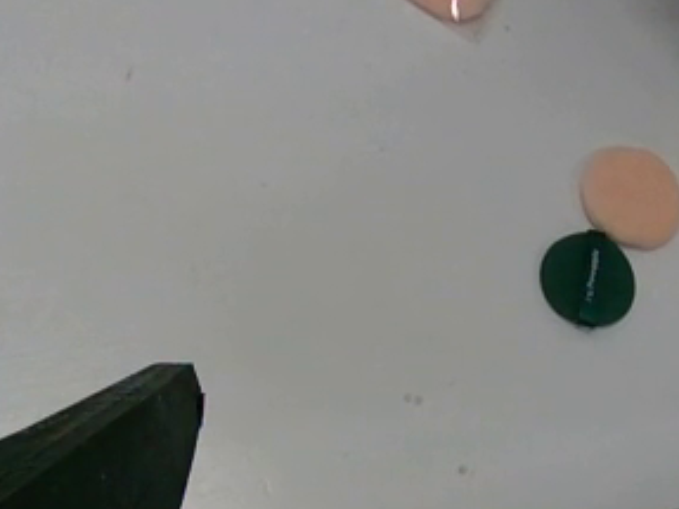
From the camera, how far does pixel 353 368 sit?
440 mm

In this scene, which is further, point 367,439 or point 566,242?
point 566,242

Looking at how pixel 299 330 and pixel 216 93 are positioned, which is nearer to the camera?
pixel 299 330

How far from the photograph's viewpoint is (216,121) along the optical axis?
475 mm

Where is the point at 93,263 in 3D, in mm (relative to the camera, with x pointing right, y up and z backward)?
(-109, -5, -441)

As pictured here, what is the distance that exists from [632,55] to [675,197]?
9.2 centimetres

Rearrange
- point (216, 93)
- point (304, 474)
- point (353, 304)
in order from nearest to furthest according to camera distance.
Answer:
point (304, 474)
point (353, 304)
point (216, 93)

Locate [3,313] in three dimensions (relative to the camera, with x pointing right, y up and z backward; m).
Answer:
(-0.144, -0.026, -0.428)

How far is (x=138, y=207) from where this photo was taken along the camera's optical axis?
0.454 metres

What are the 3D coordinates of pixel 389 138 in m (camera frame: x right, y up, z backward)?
(0.027, 0.060, -0.486)

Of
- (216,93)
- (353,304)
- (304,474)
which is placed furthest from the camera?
(216,93)

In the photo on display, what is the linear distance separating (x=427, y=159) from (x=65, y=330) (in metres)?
0.193

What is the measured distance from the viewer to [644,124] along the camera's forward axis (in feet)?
1.685

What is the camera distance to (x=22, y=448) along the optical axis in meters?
0.108

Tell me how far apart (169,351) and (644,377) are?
0.766 ft

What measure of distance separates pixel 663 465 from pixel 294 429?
0.184 meters

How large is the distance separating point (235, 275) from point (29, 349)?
0.094 metres

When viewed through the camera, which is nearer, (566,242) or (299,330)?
(299,330)

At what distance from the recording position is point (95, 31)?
0.484 metres

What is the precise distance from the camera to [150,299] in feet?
1.439

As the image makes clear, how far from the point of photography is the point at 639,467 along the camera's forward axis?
17.40 inches

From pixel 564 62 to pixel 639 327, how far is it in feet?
0.521

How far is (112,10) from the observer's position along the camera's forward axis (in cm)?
49.0
